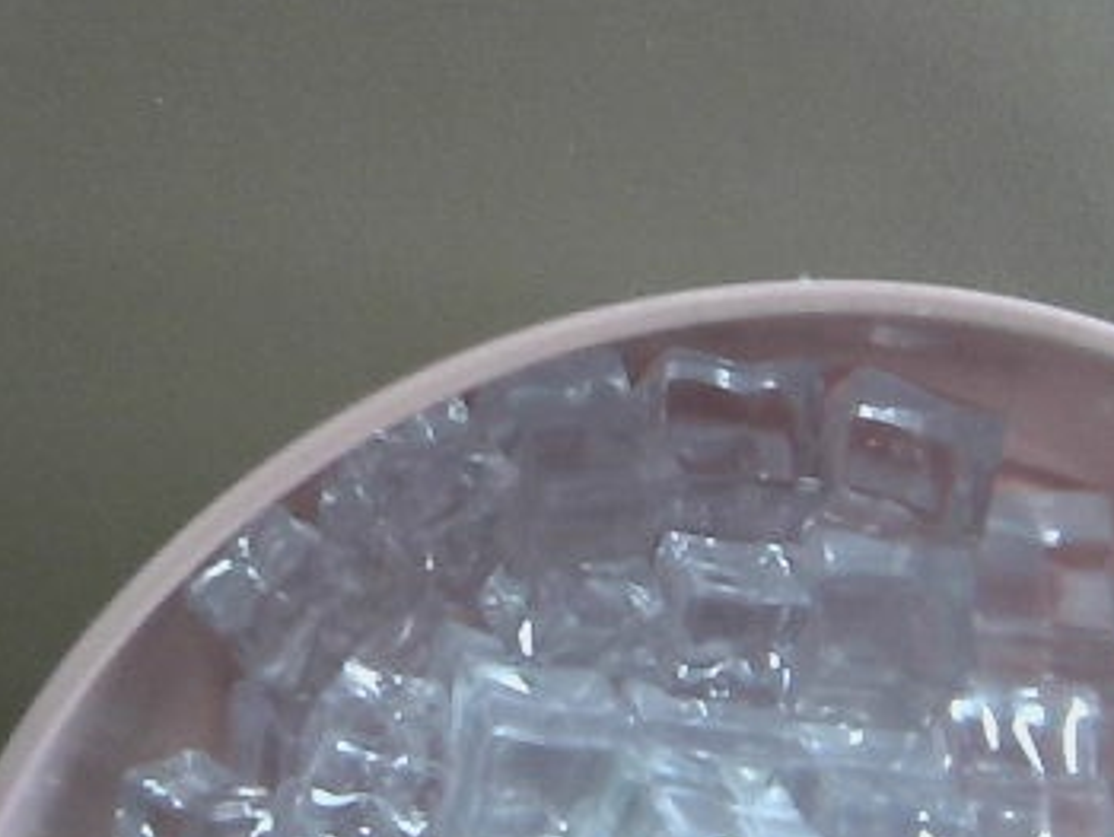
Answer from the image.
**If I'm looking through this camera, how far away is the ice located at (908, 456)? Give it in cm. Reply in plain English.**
That's 21.1 cm.

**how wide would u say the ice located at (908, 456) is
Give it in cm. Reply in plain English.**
2.3 cm wide.

